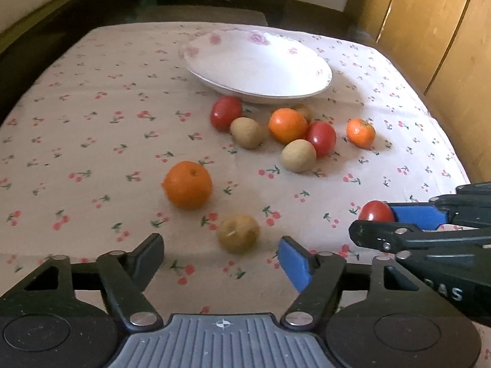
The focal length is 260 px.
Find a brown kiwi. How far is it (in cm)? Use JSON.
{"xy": [238, 232], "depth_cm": 16.1}
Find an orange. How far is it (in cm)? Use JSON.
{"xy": [187, 184], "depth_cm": 17.5}
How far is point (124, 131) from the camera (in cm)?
23.3
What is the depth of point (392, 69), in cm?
39.7
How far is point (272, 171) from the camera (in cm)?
22.4
